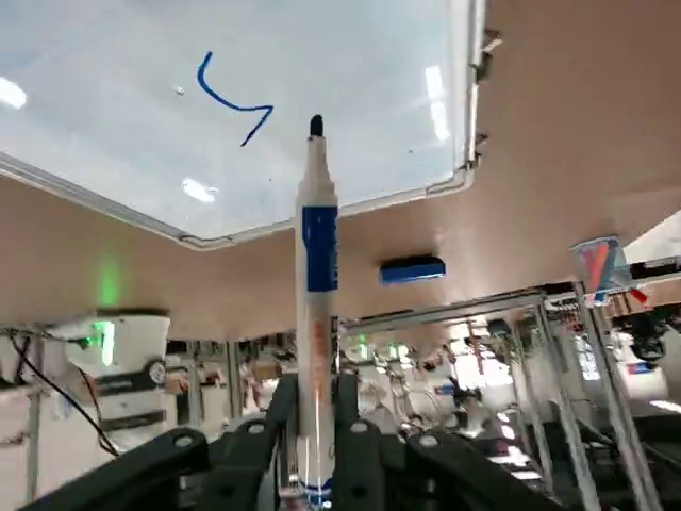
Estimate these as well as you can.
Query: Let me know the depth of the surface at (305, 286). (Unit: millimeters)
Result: About 133 millimeters
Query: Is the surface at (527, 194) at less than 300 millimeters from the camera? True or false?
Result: False
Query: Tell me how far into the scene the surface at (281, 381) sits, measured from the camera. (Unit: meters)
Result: About 0.141 meters
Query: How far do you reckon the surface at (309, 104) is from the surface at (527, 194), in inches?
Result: About 13.3 inches
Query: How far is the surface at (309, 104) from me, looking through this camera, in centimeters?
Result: About 25.3 centimeters
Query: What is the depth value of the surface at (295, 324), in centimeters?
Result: About 132.7 centimeters
